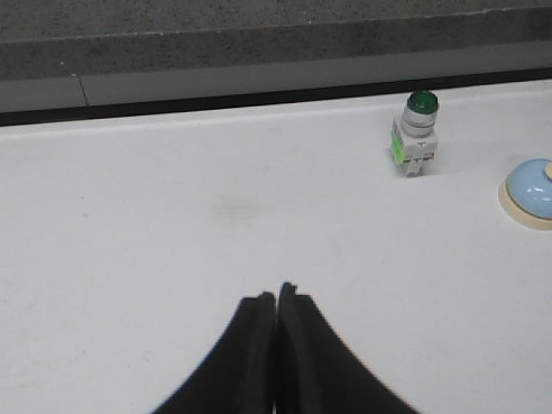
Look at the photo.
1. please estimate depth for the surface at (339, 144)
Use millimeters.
roughly 527mm
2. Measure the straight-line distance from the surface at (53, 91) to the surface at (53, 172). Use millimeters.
roughly 79mm
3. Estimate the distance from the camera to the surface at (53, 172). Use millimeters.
roughly 489mm
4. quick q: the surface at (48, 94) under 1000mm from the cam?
yes
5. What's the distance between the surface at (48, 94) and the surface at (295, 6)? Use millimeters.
roughly 241mm
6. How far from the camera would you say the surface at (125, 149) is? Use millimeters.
roughly 509mm
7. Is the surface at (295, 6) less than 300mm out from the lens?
no
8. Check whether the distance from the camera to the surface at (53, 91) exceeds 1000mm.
no
